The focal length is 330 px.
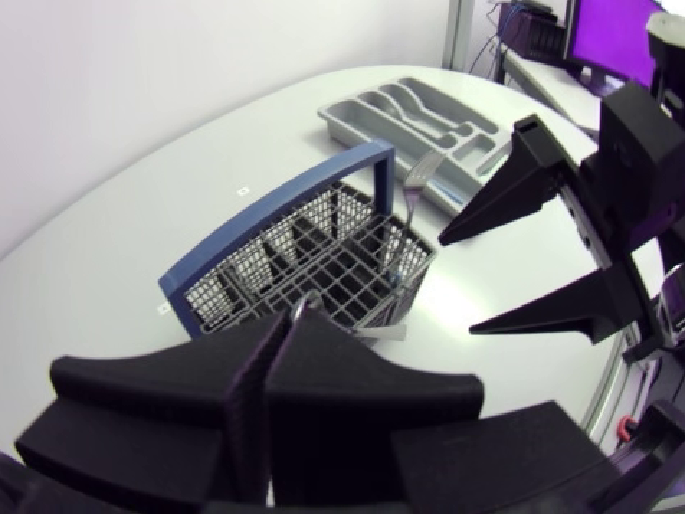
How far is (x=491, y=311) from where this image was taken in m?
0.396

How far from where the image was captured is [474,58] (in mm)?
1207

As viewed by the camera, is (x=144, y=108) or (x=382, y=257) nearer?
(x=382, y=257)

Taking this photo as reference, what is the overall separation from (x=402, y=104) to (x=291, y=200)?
0.567 metres

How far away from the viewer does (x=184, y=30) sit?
476 millimetres

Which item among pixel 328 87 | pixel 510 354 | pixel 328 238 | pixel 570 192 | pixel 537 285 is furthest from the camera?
pixel 328 87

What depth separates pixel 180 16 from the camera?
0.448m

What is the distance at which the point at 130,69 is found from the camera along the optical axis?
44.8 cm

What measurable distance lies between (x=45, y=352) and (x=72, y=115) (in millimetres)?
429

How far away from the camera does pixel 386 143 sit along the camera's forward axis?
10.07 inches

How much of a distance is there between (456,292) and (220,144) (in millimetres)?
514

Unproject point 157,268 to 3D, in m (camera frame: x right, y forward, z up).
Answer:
(-0.269, 0.424, -0.021)

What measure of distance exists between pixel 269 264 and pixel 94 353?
304 mm

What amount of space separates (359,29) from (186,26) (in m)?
0.535

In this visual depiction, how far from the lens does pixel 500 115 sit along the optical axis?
68.7cm

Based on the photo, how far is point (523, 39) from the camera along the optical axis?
0.935 meters

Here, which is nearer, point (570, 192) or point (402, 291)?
point (570, 192)

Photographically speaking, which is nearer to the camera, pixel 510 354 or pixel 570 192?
pixel 570 192

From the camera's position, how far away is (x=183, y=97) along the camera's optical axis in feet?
1.891

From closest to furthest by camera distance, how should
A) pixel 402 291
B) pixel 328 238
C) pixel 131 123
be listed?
pixel 402 291 < pixel 328 238 < pixel 131 123

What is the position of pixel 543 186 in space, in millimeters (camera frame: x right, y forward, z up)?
(118, 161, 38)

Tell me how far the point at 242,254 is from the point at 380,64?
3.134ft

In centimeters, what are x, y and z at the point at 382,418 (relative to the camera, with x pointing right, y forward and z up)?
(0.6, 3.9, -2.1)
